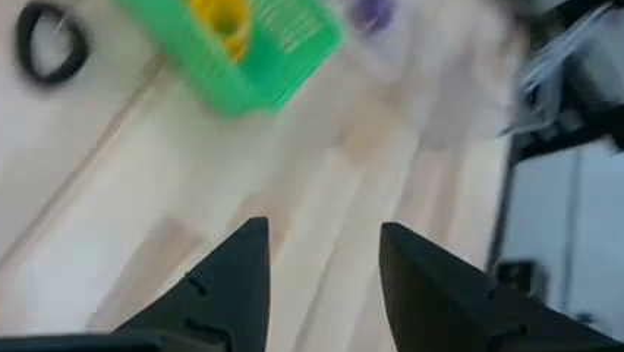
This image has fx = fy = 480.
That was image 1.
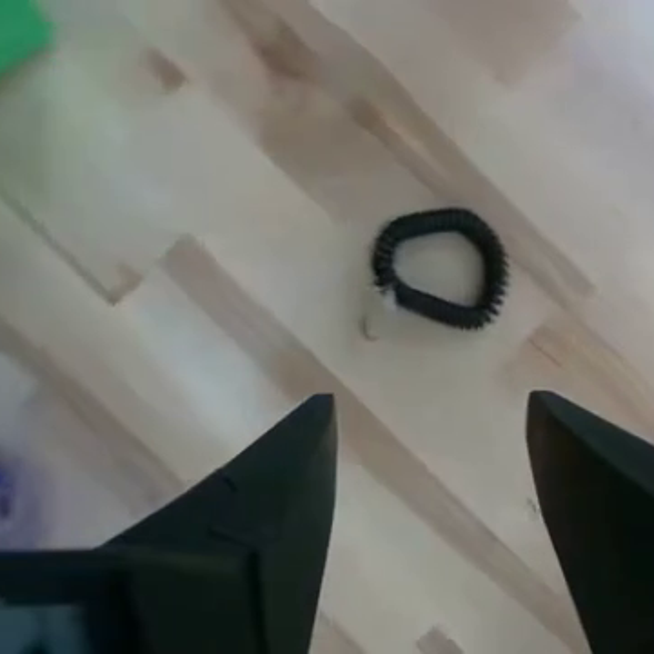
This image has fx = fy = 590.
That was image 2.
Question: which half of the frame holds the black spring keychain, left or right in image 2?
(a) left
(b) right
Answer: b

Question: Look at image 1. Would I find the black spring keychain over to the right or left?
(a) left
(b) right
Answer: a

